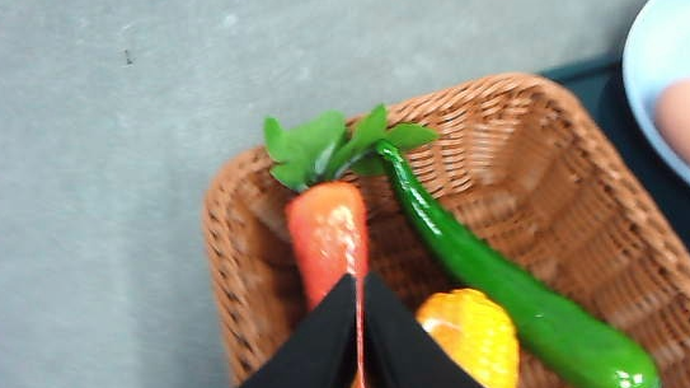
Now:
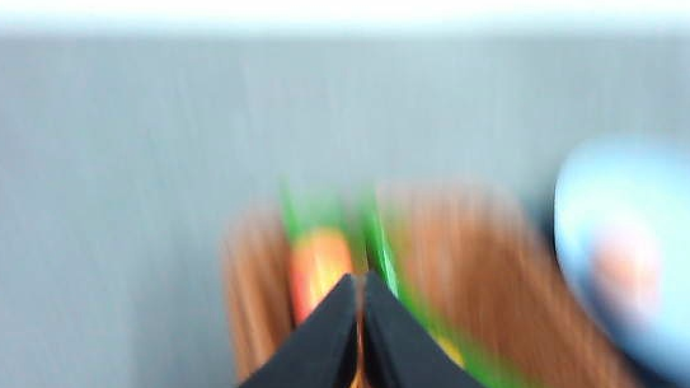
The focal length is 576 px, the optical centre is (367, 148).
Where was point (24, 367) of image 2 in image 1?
[11, 325]
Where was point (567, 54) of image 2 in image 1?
out of view
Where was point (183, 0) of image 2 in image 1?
out of view
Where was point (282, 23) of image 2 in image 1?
out of view
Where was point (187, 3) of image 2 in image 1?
out of view
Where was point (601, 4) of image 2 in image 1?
out of view
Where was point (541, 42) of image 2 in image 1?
out of view
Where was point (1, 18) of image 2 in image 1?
out of view
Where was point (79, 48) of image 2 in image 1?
out of view
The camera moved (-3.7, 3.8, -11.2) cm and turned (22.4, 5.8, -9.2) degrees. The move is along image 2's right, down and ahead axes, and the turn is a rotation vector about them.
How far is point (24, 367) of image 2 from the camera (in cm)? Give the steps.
Match in image 1: (11, 325)
Lens distortion: small
Corrected for the turn = (11, 325) rotated by (-22.4, -5.8, 9.2) degrees = (-223, 560)
Disparity in x = -223 - 24 = -247 px
Pixels from centre = -223 - 367 = -590 px
Depth = (focal length * move right - pixels from centre * move ahead) / disparity = (576 * (-3.7) - (-590) * (-11.2)) / (-247) = (-2131.2 - 6608) / (-247) = -8739.2 / (-247) = 35.4 cm
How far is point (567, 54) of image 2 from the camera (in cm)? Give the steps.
Match in image 1: out of view, so can't triangulate
Depth by eye ≈ 85.7 cm
